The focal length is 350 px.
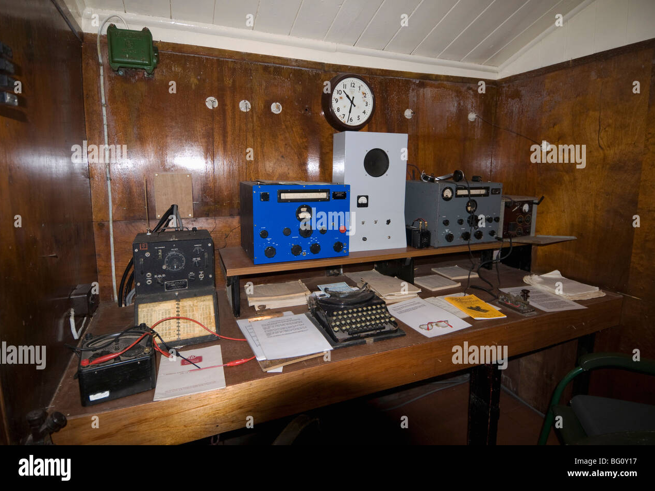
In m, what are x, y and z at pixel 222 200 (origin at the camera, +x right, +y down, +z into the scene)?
(-0.59, -0.25, 1.99)

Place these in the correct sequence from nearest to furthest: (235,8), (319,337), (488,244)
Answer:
(319,337)
(235,8)
(488,244)

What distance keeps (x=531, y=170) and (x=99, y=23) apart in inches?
105

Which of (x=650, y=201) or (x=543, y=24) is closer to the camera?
(x=650, y=201)

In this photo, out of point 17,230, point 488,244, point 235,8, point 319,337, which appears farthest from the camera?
point 488,244

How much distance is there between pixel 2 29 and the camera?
2.89ft

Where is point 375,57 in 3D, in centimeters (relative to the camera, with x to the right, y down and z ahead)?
(31, -119, 223)

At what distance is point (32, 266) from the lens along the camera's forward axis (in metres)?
1.01

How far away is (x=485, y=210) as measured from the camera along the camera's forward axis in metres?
2.10

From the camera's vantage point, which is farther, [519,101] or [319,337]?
[519,101]

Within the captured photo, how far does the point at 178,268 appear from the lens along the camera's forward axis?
4.84ft

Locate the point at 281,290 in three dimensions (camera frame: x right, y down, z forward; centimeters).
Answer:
(-25, 24, 190)

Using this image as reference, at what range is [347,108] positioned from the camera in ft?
6.80

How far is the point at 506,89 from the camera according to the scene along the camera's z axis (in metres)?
2.53

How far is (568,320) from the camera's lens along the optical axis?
1.84 meters

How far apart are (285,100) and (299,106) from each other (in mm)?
87

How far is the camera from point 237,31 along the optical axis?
6.19 feet

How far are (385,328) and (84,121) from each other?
1.71 meters

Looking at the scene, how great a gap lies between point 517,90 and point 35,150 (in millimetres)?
2737

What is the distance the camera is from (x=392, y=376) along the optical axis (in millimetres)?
1474

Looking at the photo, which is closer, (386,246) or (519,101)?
(386,246)

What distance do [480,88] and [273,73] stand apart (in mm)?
1527

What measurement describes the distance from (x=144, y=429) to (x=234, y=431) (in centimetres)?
120
